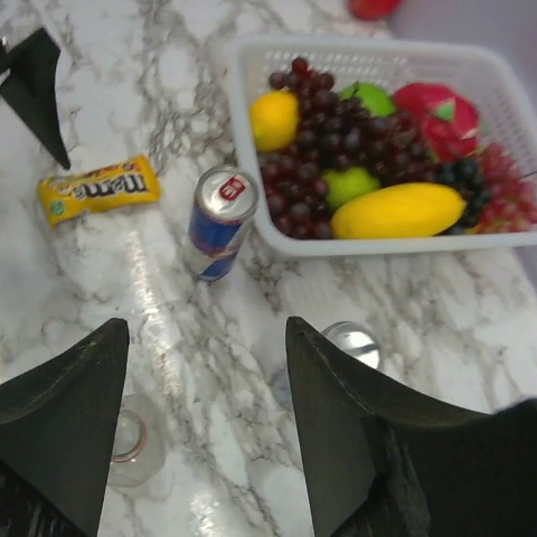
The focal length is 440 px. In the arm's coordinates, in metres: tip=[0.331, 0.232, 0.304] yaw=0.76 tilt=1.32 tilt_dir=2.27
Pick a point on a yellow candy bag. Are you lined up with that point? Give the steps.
Yellow candy bag: at (126, 184)
Going straight down, the gripper lands at: (156, 423)
Offset right in the image ≈ -0.044 m
Offset up in the image ≈ 0.239 m
Image right, in the arm's axes = (cos(yaw), sin(yaw)) = (cos(0.76), sin(0.76)) = (0.725, 0.689)
Image up, in the arm's axes = (-sin(yaw), cos(yaw)) = (-0.689, 0.725)
Move = offset right * image right + offset up * image up = -0.044 * (0.725, 0.689) + 0.239 * (-0.689, 0.725) = (-0.197, 0.143) m
Goal = tip + move = (0.331, 0.232) + (-0.197, 0.143) = (0.134, 0.375) m
Distance to move = sqrt((-0.197)^2 + 0.143^2) = 0.243 m
Lined up (within 0.02 m)? 0.243 >= 0.02, so no
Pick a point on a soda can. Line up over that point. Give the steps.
Soda can: at (226, 195)
Going straight down, the gripper lands at: (156, 423)
Offset right in the image ≈ 0.040 m
Offset up in the image ≈ 0.158 m
Image right, in the arm's axes = (cos(yaw), sin(yaw)) = (cos(0.76), sin(0.76)) = (0.725, 0.689)
Image up, in the arm's axes = (-sin(yaw), cos(yaw)) = (-0.689, 0.725)
Move = offset right * image right + offset up * image up = 0.040 * (0.725, 0.689) + 0.158 * (-0.689, 0.725) = (-0.080, 0.142) m
Goal = tip + move = (0.331, 0.232) + (-0.080, 0.142) = (0.251, 0.374) m
Distance to move = sqrt((-0.080)^2 + 0.142^2) = 0.163 m
Lined up before moving (within 0.02 m)? 0.163 >= 0.02, so no
